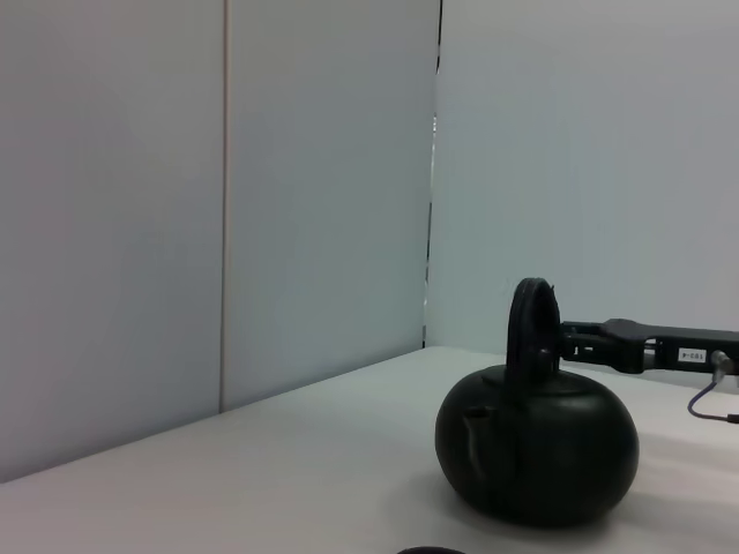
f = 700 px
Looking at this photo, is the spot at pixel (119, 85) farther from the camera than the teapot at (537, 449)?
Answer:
Yes.
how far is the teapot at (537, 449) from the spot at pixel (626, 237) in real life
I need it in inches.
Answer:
Roughly 19.3 inches.
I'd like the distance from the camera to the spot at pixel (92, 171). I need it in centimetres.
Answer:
Roughly 52.8 centimetres.
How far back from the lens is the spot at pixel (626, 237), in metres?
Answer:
Roughly 0.847 metres.
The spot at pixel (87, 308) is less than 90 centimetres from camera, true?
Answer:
Yes.
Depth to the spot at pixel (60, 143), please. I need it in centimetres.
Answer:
Roughly 50.5 centimetres.
